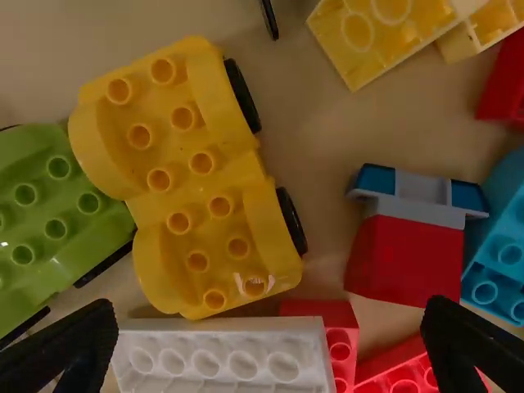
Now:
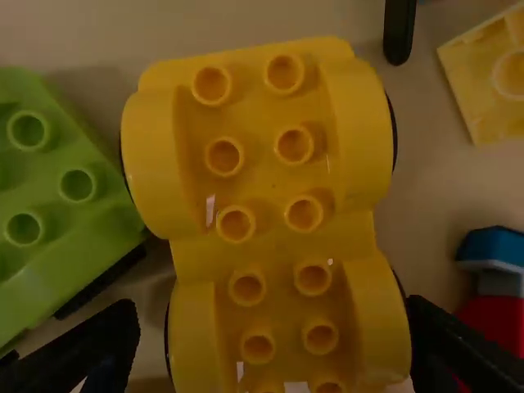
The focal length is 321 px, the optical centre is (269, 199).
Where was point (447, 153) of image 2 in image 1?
[329, 105]
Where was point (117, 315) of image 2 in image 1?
on the gripper
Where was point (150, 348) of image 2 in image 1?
[138, 283]
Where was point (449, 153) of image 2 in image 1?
[331, 105]
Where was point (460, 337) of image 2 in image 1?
on the gripper
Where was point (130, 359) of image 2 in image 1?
on the gripper
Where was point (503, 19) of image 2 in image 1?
out of view
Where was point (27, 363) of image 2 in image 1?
on the gripper
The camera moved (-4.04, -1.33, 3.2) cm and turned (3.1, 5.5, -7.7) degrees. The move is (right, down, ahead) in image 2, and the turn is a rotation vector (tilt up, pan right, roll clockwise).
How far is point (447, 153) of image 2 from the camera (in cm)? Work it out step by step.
In image 1: (329, 105)
Lens distortion: small
Corrected for the turn = (329, 105) rotated by (-3.1, -5.5, 7.7) degrees = (308, 131)
Parallax in x = 308 − 447 = -139 px
Pixels from centre = 308 − 269 = 39 px
Depth = (focal length × move right − pixels from centre × move ahead) ÷ parallax = (321 × (-4.04) − 39 × 3.2) ÷ (-139) = (-1296.84 − 124.8) ÷ (-139) = -1421.64 ÷ (-139) = 10.2 cm
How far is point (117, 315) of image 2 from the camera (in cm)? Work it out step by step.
In image 1: it moves with the camera, so can't triangulate
Depth ≈ 8.2 cm
